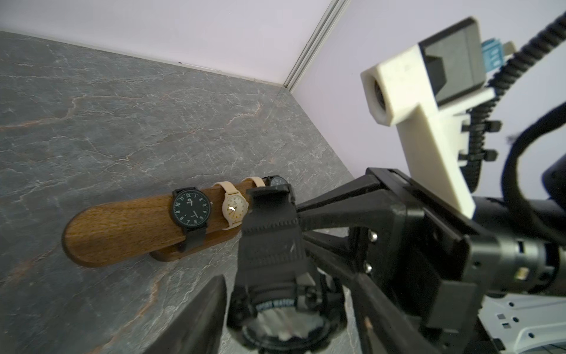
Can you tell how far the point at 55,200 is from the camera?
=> Approximately 22 cm.
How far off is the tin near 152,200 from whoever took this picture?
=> I can't spot any tin.
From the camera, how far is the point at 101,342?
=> Approximately 19 cm.
